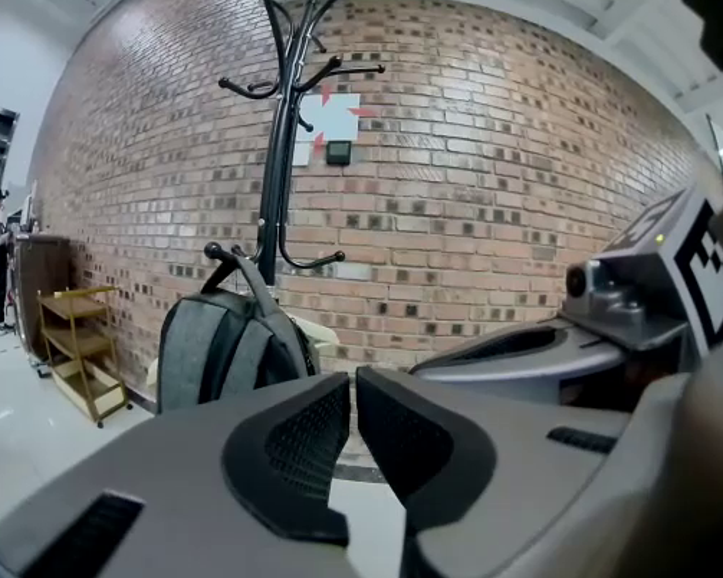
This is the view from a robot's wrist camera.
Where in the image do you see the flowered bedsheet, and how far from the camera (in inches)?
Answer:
not visible
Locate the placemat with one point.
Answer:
not in the image
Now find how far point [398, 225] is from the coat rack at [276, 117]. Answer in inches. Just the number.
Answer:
19.0
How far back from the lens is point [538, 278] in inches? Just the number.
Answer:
26.9
